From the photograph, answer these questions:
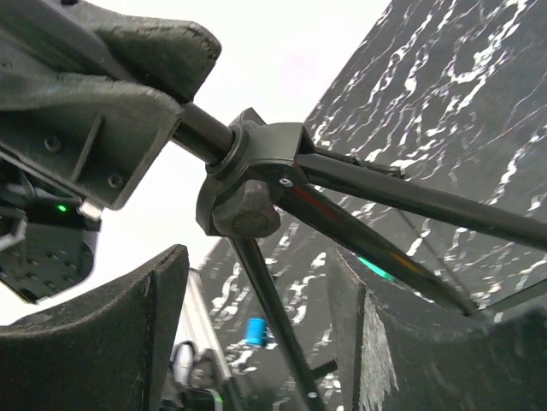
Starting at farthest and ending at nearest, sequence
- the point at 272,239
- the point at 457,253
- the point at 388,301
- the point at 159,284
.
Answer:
the point at 272,239 > the point at 457,253 > the point at 159,284 > the point at 388,301

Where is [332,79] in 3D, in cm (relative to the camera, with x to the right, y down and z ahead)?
(10.6, -22.7, 67.0)

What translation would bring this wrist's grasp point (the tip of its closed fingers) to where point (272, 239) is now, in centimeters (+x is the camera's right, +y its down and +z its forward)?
(0.6, 3.5, 44.1)

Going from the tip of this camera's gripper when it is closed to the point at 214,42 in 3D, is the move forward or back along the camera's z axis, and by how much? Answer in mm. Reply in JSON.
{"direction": "back", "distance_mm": 26}

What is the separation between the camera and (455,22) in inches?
19.76

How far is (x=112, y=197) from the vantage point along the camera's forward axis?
0.167 meters

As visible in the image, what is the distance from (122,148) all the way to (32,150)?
0.043 metres

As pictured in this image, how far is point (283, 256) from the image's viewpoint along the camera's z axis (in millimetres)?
552

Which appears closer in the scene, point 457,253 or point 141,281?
point 141,281

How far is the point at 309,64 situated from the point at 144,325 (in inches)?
25.45

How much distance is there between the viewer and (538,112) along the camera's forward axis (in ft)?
1.190

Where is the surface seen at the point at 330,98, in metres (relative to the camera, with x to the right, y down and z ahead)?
(0.099, -0.185, 0.647)

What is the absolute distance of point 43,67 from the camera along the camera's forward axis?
0.432 feet

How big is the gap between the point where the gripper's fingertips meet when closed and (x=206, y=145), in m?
0.049

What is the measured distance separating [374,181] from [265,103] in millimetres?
541

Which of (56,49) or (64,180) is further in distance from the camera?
(64,180)

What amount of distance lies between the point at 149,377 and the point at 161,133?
2.98 inches

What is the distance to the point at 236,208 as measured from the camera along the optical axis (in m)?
0.141

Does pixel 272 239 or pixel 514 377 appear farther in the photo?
pixel 272 239

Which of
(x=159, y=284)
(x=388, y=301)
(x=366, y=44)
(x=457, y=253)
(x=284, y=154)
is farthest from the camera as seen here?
(x=366, y=44)

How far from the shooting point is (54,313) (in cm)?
7.9

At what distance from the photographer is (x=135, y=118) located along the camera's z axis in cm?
12.6

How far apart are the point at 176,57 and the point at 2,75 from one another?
0.220ft

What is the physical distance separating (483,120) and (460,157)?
48mm

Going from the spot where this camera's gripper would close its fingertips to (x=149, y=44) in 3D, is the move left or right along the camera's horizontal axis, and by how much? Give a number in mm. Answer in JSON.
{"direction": "left", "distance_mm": 36}

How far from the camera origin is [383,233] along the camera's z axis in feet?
1.432

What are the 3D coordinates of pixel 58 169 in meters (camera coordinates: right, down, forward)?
(-0.093, -0.016, 0.160)
